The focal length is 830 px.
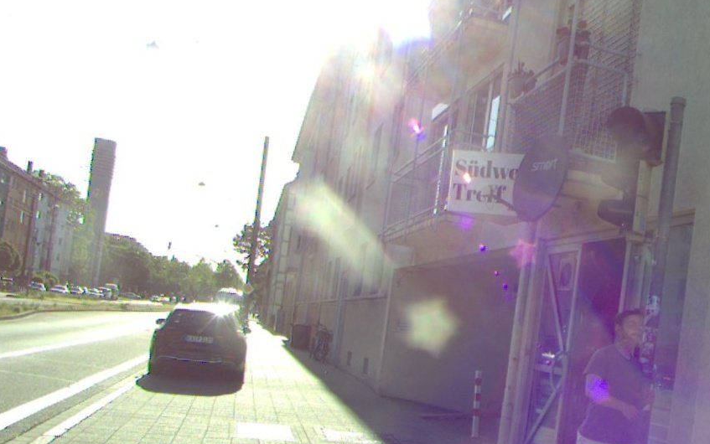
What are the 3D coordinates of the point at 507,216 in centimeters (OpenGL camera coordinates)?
(153, 7, -826)

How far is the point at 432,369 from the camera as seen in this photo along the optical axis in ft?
57.6

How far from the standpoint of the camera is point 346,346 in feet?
78.9

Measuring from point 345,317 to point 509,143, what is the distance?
1620 cm

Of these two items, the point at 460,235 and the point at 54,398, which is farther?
the point at 460,235

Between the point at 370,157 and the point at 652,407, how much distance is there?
19434 millimetres

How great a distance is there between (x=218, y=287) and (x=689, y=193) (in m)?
44.0

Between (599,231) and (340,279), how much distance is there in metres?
20.2

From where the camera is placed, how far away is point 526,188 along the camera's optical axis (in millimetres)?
7810

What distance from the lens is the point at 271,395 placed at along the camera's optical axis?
1559 cm

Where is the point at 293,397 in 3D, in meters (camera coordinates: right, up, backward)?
(-1.12, -3.13, -15.58)

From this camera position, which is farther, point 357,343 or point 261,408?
point 357,343

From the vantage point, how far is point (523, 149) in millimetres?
9066

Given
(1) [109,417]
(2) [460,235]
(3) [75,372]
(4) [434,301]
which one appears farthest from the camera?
(4) [434,301]

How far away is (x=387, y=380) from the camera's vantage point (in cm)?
1744

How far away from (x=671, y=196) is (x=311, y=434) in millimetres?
6288

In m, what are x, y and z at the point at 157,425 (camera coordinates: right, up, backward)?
(-2.33, -2.37, -10.41)

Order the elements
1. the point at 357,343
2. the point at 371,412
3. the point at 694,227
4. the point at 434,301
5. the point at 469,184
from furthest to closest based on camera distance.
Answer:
the point at 357,343 > the point at 434,301 > the point at 371,412 > the point at 469,184 > the point at 694,227

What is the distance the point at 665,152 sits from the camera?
6036 mm

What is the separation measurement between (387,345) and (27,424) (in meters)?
9.03

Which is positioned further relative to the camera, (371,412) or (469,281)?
(469,281)

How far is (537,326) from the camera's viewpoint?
950 cm

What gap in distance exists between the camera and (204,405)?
12927 millimetres
